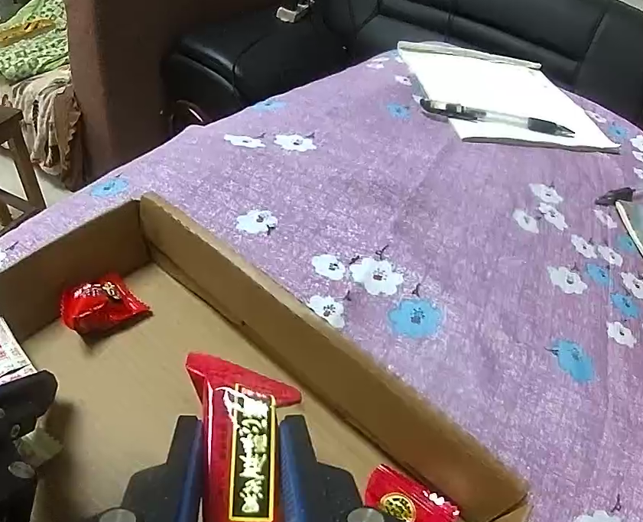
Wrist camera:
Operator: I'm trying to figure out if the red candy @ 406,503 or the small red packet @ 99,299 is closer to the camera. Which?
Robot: the red candy
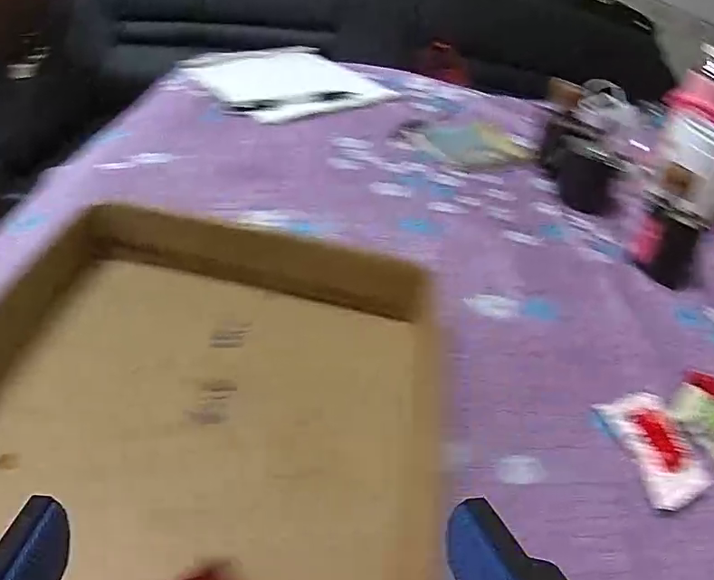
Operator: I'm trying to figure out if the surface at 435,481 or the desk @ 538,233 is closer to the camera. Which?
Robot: the surface at 435,481
